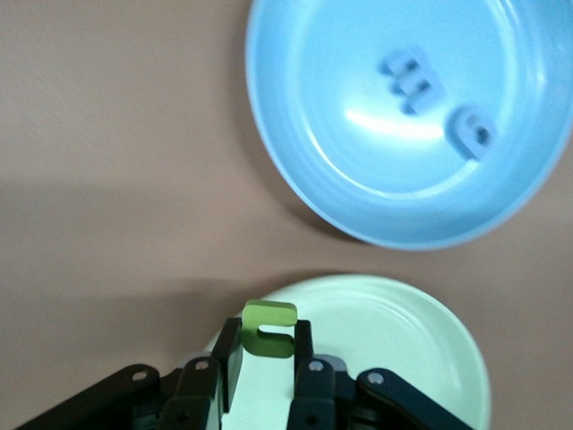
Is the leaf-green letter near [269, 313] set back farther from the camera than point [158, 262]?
No.

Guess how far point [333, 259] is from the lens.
0.217 metres.

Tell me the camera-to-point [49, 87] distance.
0.180 metres.

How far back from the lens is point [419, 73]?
0.203 metres.

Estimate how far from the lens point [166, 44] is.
0.185 metres.

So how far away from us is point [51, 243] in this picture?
0.191 metres.

